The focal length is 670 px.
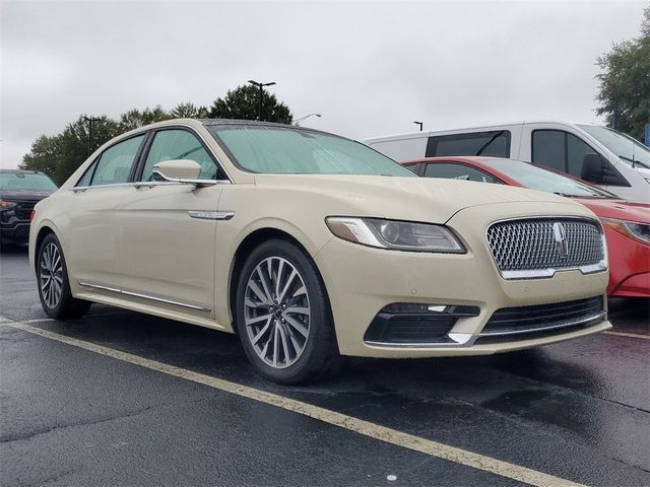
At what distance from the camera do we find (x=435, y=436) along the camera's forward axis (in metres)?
2.91

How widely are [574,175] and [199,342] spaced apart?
17.3 ft

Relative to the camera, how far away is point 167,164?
13.5 ft

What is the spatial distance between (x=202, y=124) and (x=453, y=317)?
2.33 metres

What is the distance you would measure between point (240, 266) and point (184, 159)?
89cm

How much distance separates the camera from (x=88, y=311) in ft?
20.3

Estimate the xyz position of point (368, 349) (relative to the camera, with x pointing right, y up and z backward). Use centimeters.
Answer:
(21, -52, -328)

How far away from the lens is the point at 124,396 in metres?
3.52

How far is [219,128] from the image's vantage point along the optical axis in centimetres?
458

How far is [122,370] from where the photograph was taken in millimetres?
4031

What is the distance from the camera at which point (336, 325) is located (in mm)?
3354

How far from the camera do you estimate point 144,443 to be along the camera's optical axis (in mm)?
2848

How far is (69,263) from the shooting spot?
5496 mm

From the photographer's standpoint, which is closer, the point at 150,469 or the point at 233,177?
the point at 150,469

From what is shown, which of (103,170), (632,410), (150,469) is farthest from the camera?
(103,170)

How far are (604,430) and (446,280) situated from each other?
977 mm

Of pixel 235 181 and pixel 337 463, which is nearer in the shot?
pixel 337 463

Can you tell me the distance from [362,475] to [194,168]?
2293 millimetres

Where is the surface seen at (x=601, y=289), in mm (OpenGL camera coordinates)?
(1604, -268, -3857)

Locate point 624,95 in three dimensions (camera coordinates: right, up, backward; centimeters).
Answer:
(1771, 875, -3941)

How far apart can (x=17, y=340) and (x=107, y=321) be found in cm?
90

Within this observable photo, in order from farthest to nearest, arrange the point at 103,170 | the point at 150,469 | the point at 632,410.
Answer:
the point at 103,170 > the point at 632,410 > the point at 150,469

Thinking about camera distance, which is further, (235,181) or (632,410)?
(235,181)
